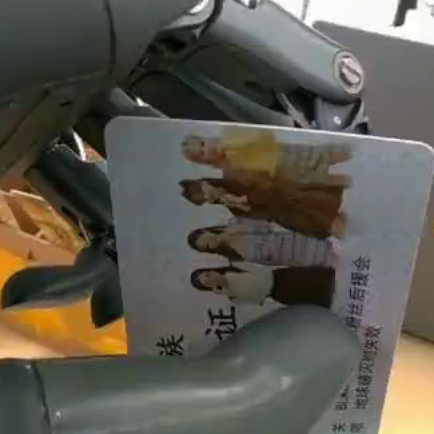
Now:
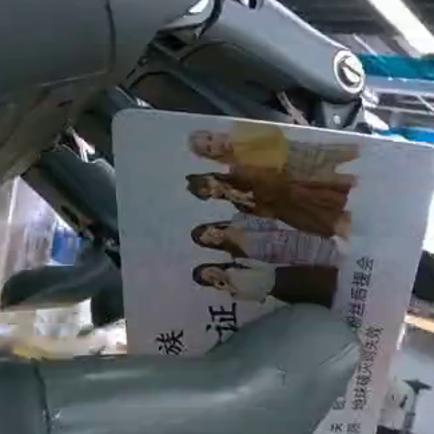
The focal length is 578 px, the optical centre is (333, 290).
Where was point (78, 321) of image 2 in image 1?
out of view
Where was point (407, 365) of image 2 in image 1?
hidden
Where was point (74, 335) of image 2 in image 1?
out of view
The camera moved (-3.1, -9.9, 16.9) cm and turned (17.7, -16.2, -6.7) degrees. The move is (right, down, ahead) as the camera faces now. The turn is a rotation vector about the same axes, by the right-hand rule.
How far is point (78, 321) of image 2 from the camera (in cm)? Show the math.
Match in image 1: out of view, so can't triangulate
Estimated depth ~ 86.5 cm
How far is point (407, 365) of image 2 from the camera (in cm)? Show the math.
Match in image 1: hidden, so can't triangulate
Estimated depth ~ 284.0 cm
